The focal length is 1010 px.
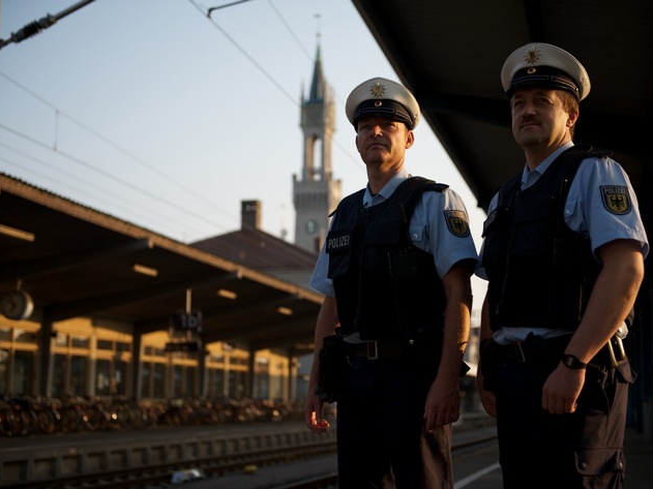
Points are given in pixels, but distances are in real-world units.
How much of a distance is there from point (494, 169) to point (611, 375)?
15424mm

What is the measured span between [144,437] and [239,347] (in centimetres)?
2200

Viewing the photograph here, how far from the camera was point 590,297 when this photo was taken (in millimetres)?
3063

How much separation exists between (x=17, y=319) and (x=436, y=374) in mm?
21595

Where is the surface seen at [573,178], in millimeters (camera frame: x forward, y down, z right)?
(3274, -216, 806)

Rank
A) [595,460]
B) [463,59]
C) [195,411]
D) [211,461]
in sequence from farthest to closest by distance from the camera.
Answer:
[195,411] → [211,461] → [463,59] → [595,460]

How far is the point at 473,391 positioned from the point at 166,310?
120 feet

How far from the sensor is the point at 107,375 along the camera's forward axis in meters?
32.1

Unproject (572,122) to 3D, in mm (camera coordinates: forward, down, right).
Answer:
(3496, -425, 857)

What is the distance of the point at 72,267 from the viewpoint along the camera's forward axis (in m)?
22.7

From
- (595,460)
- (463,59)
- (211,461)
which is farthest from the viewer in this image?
(211,461)

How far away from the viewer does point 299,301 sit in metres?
35.8

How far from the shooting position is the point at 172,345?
3122 centimetres

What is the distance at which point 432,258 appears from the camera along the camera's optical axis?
3.87 meters

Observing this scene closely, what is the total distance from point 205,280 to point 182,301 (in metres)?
3.71

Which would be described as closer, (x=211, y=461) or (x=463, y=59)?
(x=463, y=59)

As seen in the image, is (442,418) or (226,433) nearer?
(442,418)

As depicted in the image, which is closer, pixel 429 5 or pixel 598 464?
pixel 598 464

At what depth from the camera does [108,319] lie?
3210 cm

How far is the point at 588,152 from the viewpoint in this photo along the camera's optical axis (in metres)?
3.33

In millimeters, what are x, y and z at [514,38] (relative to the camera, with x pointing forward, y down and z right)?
(10941, -2243, 2051)

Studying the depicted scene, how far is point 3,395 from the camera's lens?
22.5 meters

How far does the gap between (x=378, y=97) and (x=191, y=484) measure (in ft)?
37.3
